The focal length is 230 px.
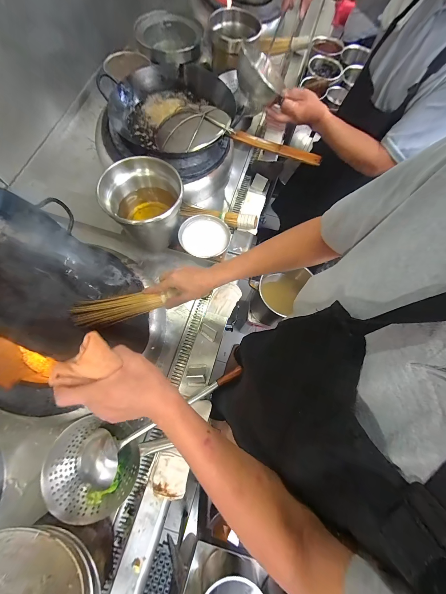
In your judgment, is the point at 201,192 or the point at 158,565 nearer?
the point at 201,192

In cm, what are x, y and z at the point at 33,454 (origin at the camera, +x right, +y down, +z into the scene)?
(-56.7, 47.0, 66.6)

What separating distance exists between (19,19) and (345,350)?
4.433 feet

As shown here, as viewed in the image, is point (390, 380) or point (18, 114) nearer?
point (390, 380)

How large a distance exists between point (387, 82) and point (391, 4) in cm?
19.1

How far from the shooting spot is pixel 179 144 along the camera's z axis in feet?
2.600

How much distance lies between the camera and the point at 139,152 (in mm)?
882

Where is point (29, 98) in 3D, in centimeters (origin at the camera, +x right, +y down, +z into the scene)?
(-76.9, -78.7, 90.3)

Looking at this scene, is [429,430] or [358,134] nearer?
[429,430]

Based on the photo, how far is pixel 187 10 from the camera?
4.080ft

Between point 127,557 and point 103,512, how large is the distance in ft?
0.492

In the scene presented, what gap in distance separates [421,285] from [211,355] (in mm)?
583

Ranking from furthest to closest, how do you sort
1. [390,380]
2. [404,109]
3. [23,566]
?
[404,109] → [23,566] → [390,380]

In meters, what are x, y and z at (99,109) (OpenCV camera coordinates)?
(-0.576, -0.869, 1.058)

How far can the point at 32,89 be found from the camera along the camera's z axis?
888mm

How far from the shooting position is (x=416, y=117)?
592 mm

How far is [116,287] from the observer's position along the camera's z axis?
25.93 inches

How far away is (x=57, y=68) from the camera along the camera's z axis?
87.4 cm

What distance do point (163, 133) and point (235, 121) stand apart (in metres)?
0.273

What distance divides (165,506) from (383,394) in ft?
2.343

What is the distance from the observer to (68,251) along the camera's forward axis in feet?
2.023

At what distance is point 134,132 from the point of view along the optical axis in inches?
33.88

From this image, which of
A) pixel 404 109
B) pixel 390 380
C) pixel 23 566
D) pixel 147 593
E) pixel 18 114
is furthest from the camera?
pixel 147 593
